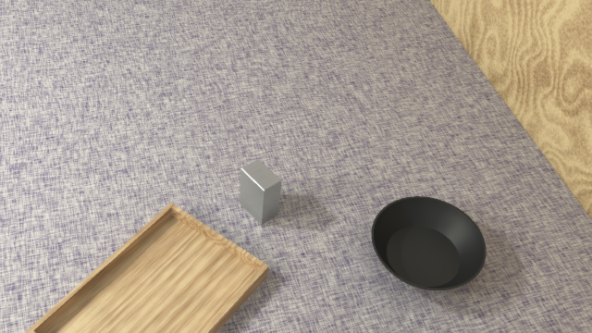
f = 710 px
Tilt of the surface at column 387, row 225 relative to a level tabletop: 54°
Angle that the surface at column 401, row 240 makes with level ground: 0°
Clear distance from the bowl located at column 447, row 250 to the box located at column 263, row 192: 10.4 cm
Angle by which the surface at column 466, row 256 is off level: 52°
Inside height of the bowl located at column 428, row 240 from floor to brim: 2.7 cm
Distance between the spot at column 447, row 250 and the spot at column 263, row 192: 21.1 cm
